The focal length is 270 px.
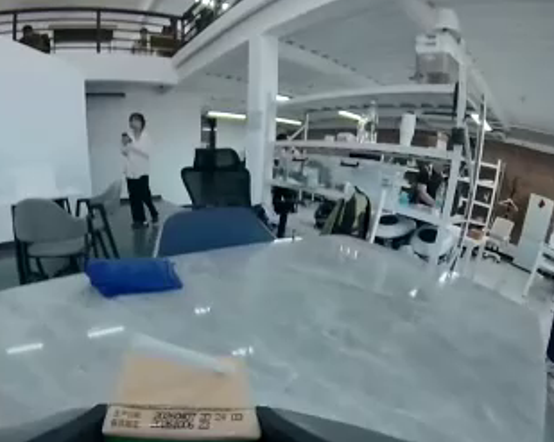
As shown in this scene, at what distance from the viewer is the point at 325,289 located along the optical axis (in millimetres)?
520

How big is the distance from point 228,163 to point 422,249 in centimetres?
149.3

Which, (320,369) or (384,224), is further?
(384,224)

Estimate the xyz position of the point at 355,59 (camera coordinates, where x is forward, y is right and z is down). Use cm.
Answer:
(399.7, 124.1, -235.8)

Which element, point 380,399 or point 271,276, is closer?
point 380,399

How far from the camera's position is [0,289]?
1374mm

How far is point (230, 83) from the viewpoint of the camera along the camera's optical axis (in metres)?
5.240

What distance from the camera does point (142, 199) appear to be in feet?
11.360

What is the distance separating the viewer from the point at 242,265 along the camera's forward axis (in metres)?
0.575

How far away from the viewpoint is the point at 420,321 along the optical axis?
450 millimetres

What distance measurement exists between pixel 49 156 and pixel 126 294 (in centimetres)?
313.6

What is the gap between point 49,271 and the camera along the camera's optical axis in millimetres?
1767

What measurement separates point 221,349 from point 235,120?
22.843ft

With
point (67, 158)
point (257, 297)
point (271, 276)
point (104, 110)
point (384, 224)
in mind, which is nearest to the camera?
point (257, 297)

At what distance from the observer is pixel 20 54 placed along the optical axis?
194.3 cm

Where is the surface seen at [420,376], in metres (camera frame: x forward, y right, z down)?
(0.308, 0.192, 0.181)

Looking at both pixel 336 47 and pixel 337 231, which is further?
pixel 336 47

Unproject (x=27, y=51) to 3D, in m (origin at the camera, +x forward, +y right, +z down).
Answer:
(1.990, -2.442, -2.059)

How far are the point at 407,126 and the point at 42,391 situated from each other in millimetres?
2250

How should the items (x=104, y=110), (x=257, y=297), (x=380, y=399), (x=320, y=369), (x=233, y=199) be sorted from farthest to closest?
(x=104, y=110), (x=233, y=199), (x=257, y=297), (x=320, y=369), (x=380, y=399)

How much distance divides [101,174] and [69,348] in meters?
5.458

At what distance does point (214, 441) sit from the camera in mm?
79

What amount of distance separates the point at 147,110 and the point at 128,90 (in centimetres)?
55.0
